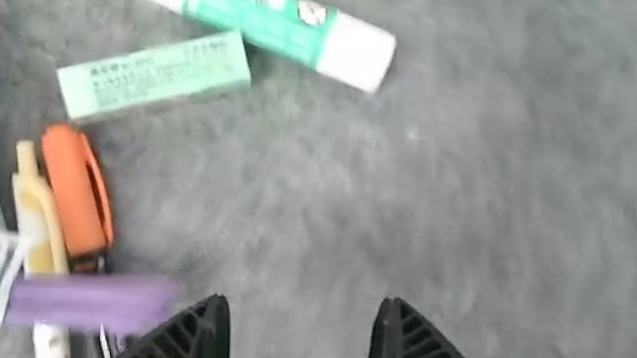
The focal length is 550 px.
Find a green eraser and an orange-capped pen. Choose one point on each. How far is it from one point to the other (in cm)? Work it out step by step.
Green eraser: pixel (210, 64), depth ≈ 17.7 cm
Orange-capped pen: pixel (75, 174), depth ≈ 18.0 cm
Gap across the image ≈ 5.7 cm
Depth gap = 18.0 - 17.7 = 0.3 cm
Total distance = sqrt(gap across the image^2 + depth gap^2) = sqrt(5.7^2 + 0.3^2) = 5.7 cm
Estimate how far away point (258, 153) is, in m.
0.194
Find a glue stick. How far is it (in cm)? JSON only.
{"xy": [352, 51], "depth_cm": 17.9}
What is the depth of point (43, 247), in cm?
17.9
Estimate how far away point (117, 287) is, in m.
0.171
